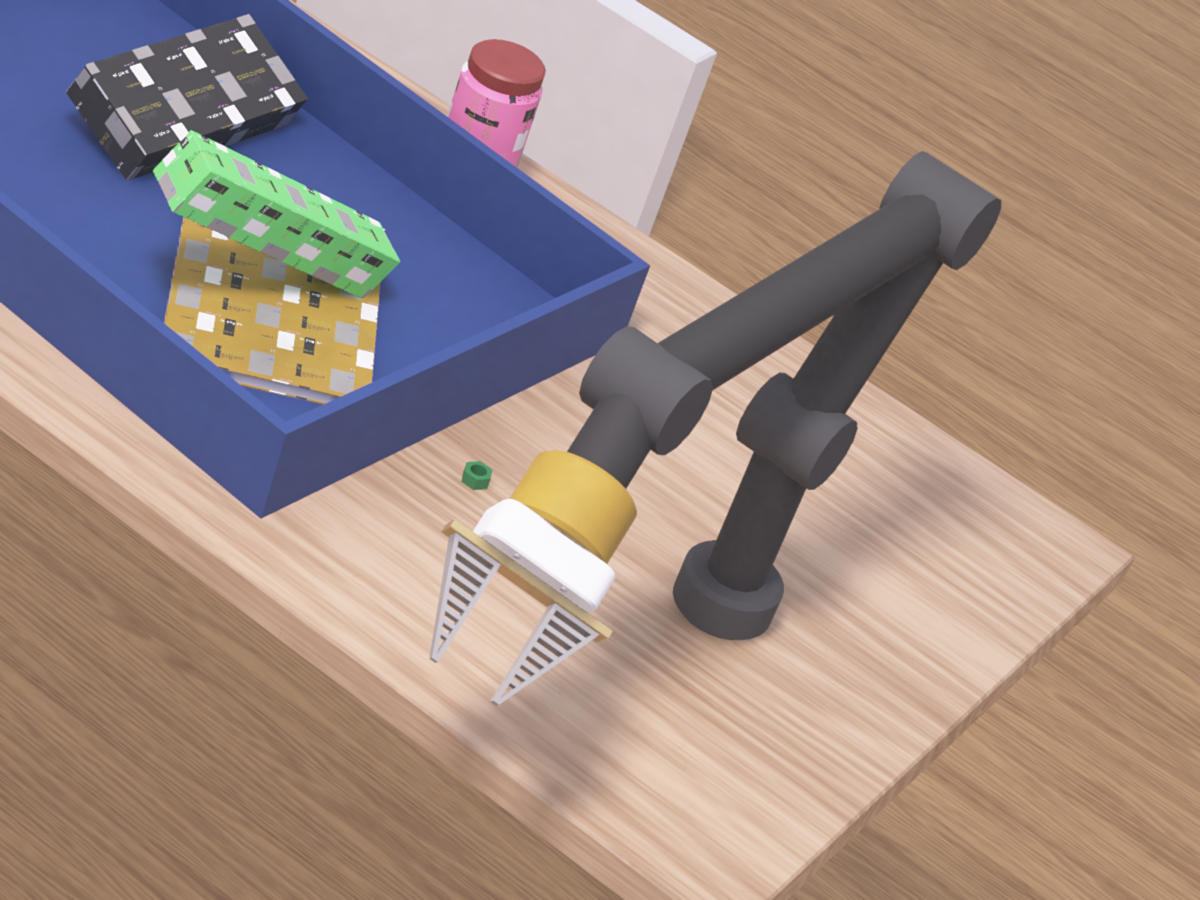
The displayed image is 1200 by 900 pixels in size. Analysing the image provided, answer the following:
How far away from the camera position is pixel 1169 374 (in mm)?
4051

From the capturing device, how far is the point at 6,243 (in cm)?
203.5

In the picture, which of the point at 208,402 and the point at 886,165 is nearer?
the point at 208,402

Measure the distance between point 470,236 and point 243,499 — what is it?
0.411m

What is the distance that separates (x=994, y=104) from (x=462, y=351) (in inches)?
102.82

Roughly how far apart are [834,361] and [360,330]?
1.316ft

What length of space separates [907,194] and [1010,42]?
113.67 inches

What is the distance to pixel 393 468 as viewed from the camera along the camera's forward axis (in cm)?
204.7

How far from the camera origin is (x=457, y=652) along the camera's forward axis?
75.47 inches

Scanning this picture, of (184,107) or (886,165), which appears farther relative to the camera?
(886,165)

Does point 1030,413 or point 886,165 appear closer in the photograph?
point 1030,413

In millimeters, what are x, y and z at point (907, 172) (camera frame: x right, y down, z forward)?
(200, -181, 1897)

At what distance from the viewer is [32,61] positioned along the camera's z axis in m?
2.306

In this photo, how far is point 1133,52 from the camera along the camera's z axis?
189.24 inches

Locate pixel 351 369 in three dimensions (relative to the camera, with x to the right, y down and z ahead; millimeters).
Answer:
(-179, -58, 2098)

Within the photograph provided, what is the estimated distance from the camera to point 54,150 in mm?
2220

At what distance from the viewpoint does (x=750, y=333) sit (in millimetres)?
1790
